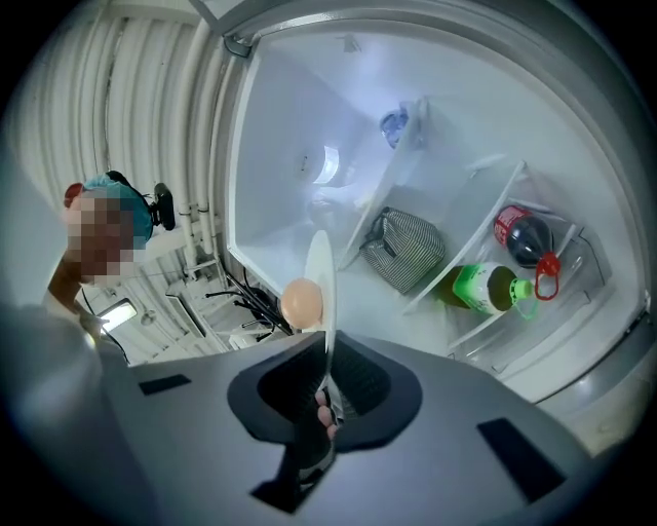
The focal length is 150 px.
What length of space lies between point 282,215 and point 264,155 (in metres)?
0.179

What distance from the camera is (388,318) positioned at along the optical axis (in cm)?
33.9

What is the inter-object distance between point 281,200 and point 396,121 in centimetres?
33.1

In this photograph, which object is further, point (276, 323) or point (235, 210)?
point (276, 323)

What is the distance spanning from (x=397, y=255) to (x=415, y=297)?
126mm

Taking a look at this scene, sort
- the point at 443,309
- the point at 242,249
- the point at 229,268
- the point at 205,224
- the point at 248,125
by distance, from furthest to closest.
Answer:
the point at 229,268
the point at 205,224
the point at 443,309
the point at 242,249
the point at 248,125

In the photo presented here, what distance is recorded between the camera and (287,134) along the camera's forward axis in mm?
269

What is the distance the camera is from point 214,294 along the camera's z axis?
64.7 centimetres

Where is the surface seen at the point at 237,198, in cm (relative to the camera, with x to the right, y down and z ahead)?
(-18.6, -12.5, 28.0)

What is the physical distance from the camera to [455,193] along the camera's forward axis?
1.272 ft

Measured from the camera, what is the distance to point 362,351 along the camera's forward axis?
0.239ft

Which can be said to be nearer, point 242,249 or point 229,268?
point 242,249

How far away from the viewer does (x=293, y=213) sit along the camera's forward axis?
0.458 m

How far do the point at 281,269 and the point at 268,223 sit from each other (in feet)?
0.456

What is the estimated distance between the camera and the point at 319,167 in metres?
0.410

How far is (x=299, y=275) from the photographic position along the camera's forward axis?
1.171 feet

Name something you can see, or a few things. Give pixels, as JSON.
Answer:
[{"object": "egg", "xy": [302, 301]}, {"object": "plate", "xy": [320, 269]}]

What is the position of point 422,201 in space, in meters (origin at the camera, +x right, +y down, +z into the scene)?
(0.309, -0.191, 0.452)
